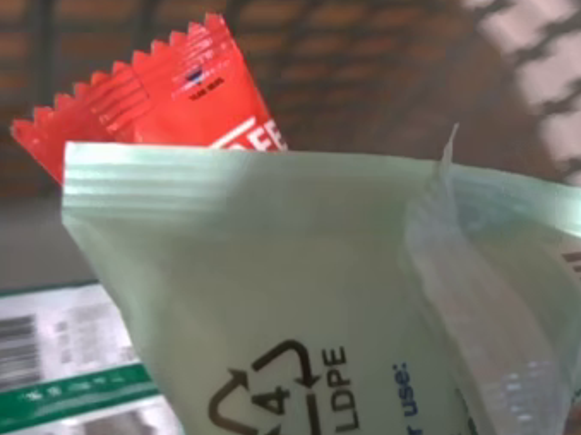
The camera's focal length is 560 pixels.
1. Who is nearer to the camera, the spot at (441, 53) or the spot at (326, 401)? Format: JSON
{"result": "spot at (326, 401)"}
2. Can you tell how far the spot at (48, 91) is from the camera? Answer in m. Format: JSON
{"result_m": 0.267}
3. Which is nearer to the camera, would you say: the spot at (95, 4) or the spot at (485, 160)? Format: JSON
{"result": "spot at (95, 4)"}
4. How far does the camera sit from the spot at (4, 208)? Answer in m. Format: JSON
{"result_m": 0.340}
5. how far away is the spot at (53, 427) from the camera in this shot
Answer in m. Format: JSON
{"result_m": 0.302}
